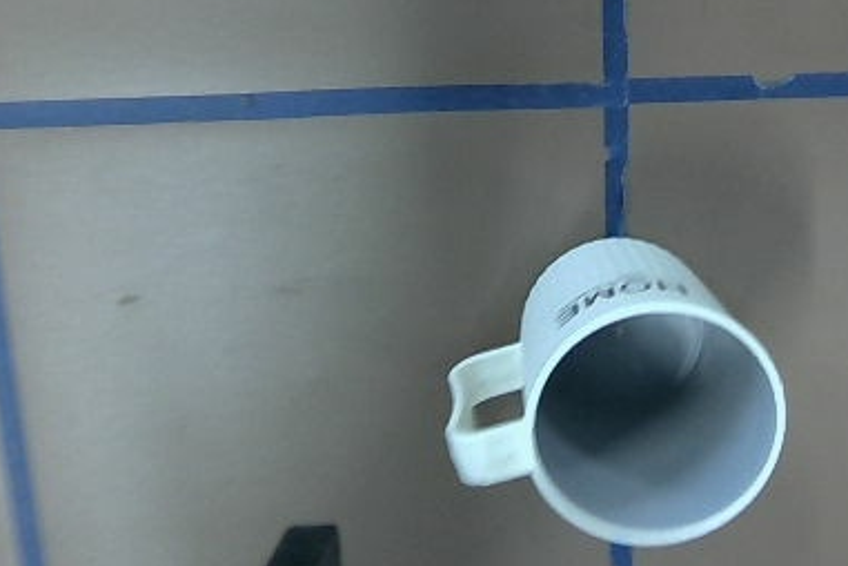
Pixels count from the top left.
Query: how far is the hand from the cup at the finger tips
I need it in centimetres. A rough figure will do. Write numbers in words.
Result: twenty-two centimetres
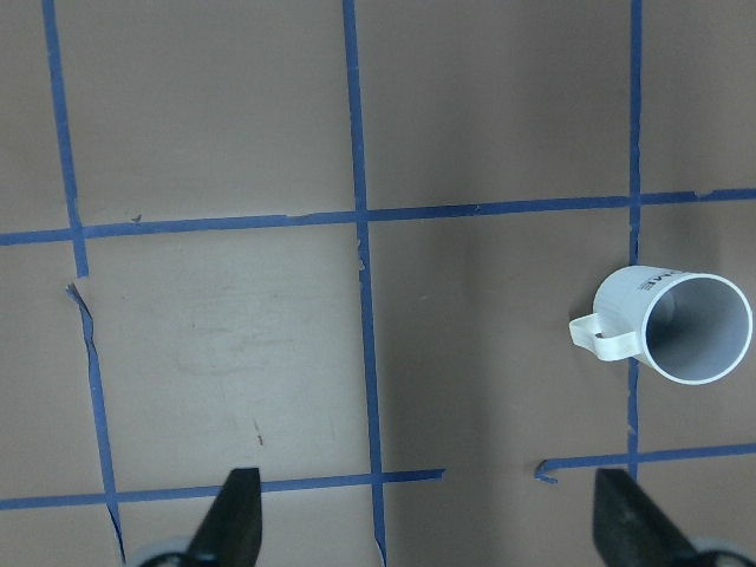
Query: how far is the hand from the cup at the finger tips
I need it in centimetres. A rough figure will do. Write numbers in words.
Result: thirty-nine centimetres
